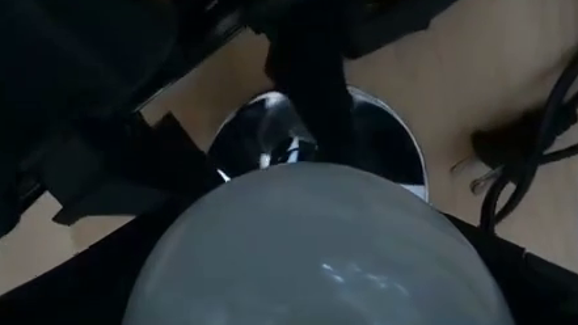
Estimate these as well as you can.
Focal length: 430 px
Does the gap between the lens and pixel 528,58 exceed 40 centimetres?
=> No.
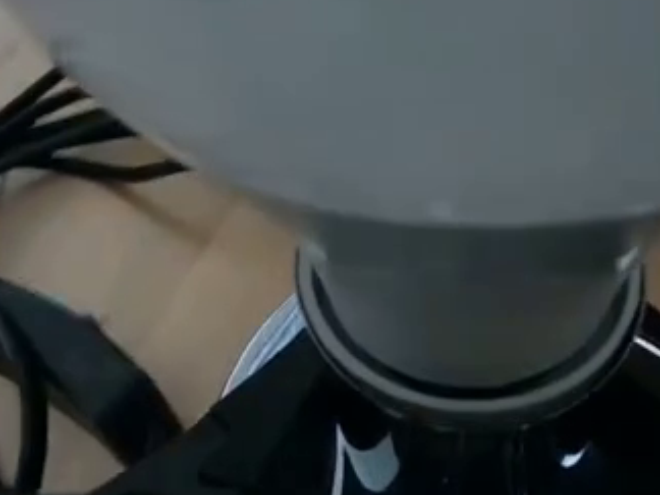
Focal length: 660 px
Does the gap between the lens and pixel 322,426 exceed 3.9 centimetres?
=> Yes.
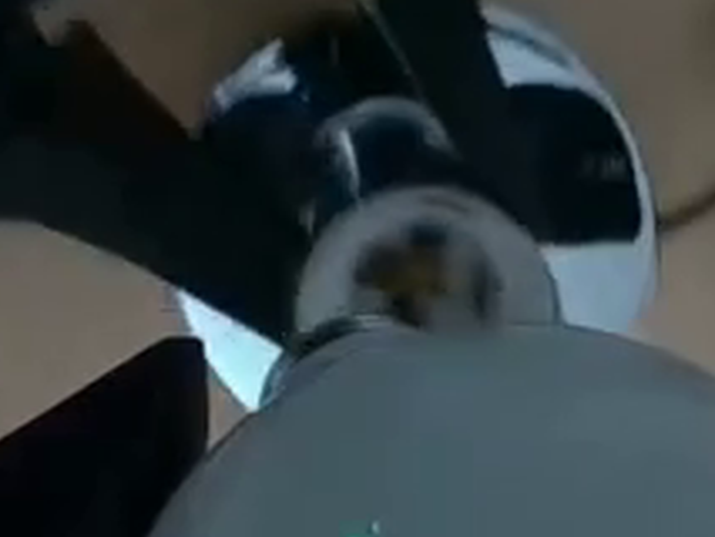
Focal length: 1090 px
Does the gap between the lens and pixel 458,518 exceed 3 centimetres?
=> Yes.
